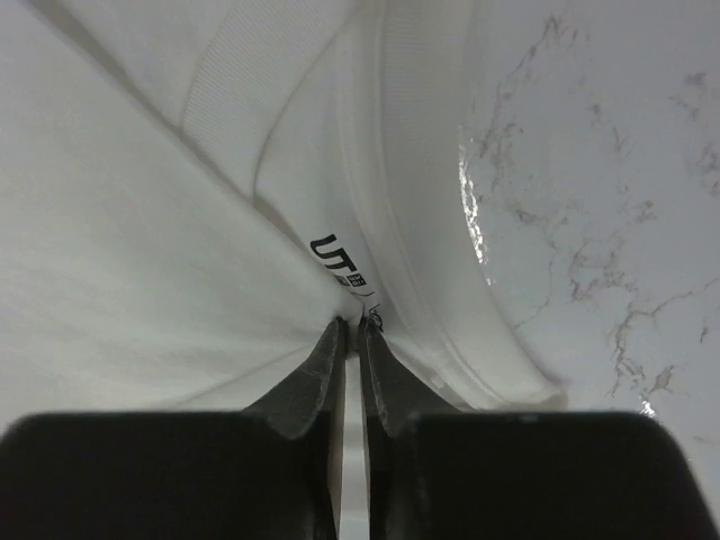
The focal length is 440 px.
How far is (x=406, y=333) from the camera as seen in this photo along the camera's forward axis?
150 mm

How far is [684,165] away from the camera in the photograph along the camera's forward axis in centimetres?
11.9

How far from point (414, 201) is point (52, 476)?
0.363 ft

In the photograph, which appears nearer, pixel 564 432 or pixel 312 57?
pixel 564 432

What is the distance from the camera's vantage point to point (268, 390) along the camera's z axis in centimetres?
8.8

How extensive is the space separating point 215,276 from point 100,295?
4.3 cm

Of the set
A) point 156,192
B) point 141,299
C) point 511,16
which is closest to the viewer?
point 511,16

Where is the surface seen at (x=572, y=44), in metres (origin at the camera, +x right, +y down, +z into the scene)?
(0.052, -0.055, 0.106)

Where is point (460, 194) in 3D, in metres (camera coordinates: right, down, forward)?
(0.030, -0.022, 0.127)

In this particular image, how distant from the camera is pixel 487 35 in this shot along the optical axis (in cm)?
10.6

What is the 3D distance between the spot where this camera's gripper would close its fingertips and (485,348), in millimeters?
47

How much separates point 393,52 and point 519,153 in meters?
0.04

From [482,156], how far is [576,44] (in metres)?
0.03

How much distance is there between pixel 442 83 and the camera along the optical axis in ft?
0.37

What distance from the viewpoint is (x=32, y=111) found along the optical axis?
12.2 centimetres

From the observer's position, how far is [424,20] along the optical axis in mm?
105

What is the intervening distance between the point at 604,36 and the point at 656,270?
7.2cm

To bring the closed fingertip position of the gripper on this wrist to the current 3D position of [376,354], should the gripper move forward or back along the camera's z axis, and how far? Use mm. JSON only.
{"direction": "back", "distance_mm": 35}

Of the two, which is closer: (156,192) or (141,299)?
(156,192)

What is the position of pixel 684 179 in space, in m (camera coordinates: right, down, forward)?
(0.091, -0.025, 0.121)

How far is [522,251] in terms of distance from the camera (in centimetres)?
13.5

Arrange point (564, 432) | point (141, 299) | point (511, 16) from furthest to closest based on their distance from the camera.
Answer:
1. point (141, 299)
2. point (511, 16)
3. point (564, 432)

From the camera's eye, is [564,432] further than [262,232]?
No

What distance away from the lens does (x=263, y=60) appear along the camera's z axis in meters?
0.11

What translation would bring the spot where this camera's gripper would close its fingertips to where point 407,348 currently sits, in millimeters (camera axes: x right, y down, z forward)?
(19, 6, 5)

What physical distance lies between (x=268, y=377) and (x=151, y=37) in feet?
0.38

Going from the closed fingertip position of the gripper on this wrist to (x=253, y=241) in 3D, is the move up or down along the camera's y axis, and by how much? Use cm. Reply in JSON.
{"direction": "up", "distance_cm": 3.0}
